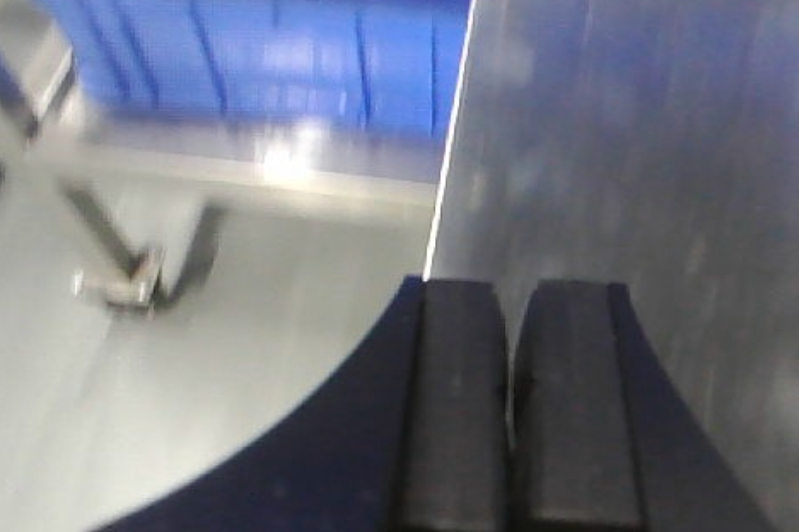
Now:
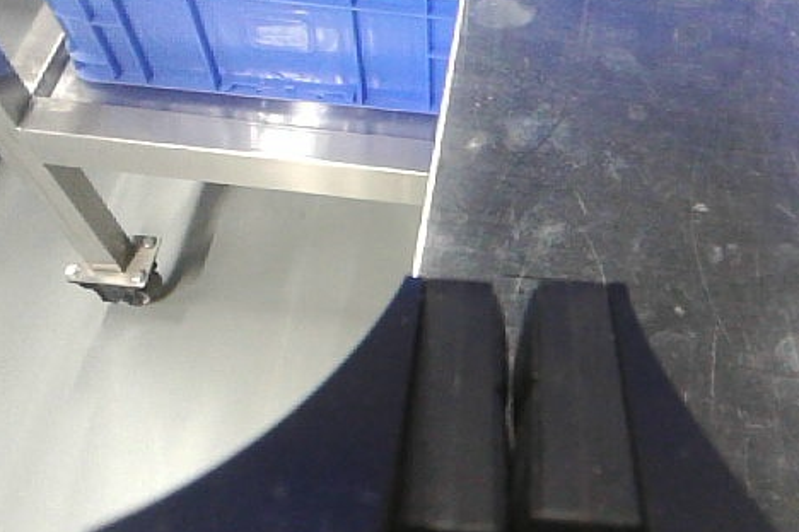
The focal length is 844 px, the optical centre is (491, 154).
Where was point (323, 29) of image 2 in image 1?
[328, 49]
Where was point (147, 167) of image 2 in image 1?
[153, 185]
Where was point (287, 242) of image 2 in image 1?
[289, 258]
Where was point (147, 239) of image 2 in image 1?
[152, 252]
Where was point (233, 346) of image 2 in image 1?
[233, 362]
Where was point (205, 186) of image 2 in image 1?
[209, 202]
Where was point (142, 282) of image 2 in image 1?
[147, 292]
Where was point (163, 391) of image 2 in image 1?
[163, 406]
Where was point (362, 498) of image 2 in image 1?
on the gripper
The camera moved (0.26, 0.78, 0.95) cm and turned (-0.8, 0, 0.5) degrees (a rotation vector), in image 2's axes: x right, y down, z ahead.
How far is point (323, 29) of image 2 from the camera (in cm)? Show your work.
Match in image 1: (328, 49)
Lens distortion: small
Corrected for the turn = (328, 49) rotated by (0.8, 0, -0.5) degrees = (327, 38)
Disparity in y = 38 − 29 = 9 px, too small to triangulate
Estimated depth ≈ 72.2 cm
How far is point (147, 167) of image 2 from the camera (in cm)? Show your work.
Match in image 1: (153, 185)
Lens distortion: small
Corrected for the turn = (153, 185) rotated by (0.8, 0, -0.5) degrees = (153, 176)
Disparity in y = 176 − 167 = 9 px, too small to triangulate
Estimated depth ≈ 79.6 cm
